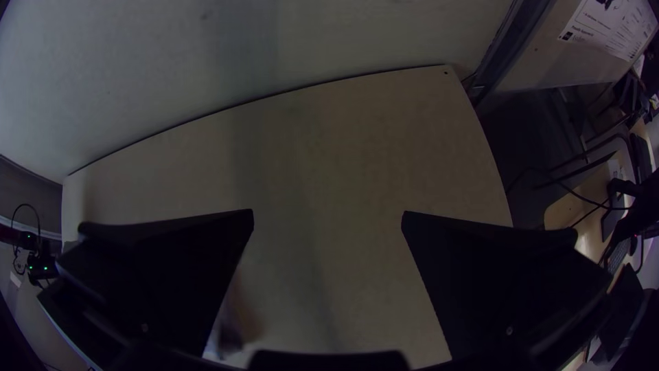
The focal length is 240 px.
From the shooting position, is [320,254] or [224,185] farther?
[224,185]

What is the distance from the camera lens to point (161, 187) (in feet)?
1.18

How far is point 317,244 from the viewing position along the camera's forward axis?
1.020ft

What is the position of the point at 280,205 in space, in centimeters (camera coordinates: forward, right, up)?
(33.2, -6.9, -7.1)

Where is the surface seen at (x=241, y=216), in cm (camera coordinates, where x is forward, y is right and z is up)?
(9.5, -3.8, -2.6)

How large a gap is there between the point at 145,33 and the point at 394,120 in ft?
1.30

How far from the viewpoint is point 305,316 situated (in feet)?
0.91

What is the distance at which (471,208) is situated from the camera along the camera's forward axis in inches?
11.95

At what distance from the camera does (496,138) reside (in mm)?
565

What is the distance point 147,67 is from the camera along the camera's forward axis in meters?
0.27

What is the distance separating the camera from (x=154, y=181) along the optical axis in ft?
1.20

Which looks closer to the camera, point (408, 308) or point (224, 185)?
point (408, 308)

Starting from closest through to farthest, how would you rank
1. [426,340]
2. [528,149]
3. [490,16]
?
[426,340] → [490,16] → [528,149]

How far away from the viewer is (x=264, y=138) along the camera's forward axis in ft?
1.21

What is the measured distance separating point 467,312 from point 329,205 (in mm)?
277

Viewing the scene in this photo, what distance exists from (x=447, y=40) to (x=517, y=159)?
44.4 centimetres

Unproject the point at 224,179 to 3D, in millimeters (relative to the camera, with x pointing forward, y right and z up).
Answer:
(352, -166, -37)

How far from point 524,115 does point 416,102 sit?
0.54 m

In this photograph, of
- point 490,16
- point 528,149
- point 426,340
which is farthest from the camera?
point 528,149

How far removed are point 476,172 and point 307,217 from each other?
27.1 centimetres

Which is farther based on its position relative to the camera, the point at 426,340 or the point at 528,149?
the point at 528,149

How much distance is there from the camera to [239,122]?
1.261ft

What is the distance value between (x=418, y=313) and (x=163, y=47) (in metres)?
0.53
